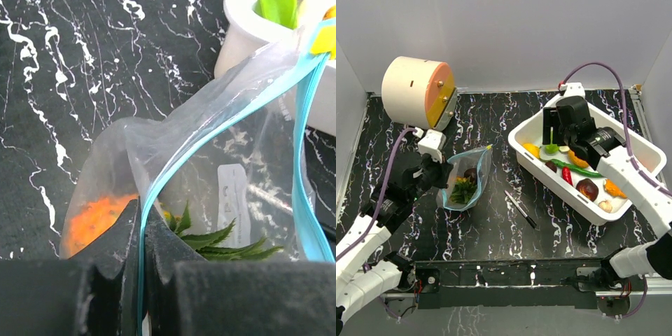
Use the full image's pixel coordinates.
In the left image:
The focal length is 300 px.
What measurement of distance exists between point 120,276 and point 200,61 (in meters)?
0.41

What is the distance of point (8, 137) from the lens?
356mm

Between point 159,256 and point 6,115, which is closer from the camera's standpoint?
point 159,256

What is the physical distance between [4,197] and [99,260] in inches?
12.01

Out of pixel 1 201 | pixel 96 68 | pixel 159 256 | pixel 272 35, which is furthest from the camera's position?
pixel 96 68

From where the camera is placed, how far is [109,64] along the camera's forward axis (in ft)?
1.35

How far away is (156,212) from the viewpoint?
13.1cm

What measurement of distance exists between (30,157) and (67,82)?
4.48 inches

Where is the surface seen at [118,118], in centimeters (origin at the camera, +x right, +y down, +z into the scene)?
(-6.4, -6.4, 38.9)

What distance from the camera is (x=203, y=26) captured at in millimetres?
459

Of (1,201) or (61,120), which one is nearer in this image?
(1,201)

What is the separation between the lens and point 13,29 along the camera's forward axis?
0.41m

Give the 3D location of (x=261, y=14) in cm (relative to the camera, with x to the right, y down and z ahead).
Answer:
(13.4, -21.9, 44.2)

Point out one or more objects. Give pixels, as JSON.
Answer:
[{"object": "orange pineapple", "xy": [94, 217]}]

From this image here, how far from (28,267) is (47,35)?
453mm

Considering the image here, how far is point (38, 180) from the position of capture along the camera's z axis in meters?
0.35

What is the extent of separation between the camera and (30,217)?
0.33 m

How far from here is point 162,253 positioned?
8.6 cm
